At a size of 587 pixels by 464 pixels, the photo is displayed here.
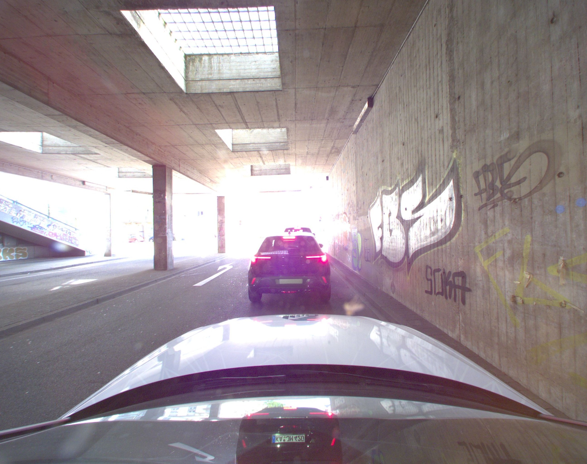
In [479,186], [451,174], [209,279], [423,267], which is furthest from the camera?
[209,279]

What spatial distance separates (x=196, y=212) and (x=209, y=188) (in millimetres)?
38957

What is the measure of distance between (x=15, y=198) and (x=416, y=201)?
21162 millimetres

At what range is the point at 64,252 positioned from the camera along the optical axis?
1555 cm

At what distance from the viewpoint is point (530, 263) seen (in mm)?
1933

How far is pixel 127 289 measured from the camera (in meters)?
5.73

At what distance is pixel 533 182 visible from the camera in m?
1.90

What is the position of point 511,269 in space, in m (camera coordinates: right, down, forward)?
(2.06, 0.37, 2.12)

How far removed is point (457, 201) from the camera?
2775 mm

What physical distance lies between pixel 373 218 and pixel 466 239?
3.21 m

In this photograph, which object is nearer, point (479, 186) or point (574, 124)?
point (574, 124)

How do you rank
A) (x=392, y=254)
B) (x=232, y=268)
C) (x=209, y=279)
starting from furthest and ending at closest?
(x=232, y=268) → (x=209, y=279) → (x=392, y=254)

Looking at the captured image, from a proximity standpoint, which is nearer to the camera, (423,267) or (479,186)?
(479,186)

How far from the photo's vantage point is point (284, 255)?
440cm

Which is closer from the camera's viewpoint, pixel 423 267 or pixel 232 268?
pixel 423 267

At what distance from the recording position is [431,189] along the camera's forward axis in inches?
131

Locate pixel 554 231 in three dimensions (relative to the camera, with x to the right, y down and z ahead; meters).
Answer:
(2.06, 0.01, 1.76)

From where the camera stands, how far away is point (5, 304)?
4911mm

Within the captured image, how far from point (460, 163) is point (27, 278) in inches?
542

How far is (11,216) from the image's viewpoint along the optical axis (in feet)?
37.9

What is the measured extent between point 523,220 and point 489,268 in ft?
2.02

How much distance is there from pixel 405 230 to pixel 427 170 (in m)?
1.19

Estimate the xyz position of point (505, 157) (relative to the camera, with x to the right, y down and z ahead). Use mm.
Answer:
(2022, -702, 2138)
